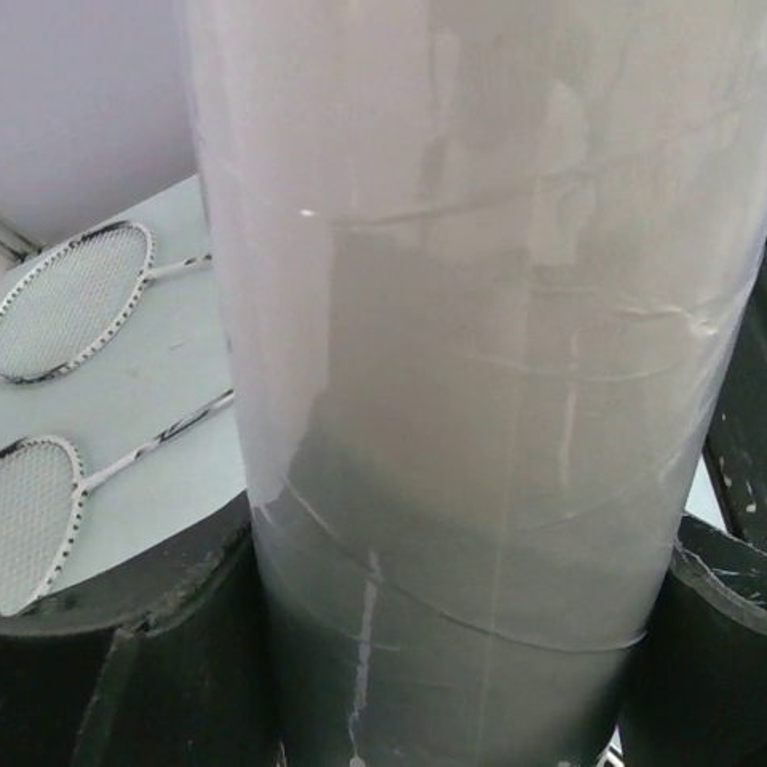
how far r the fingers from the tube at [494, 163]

Around 103 millimetres.

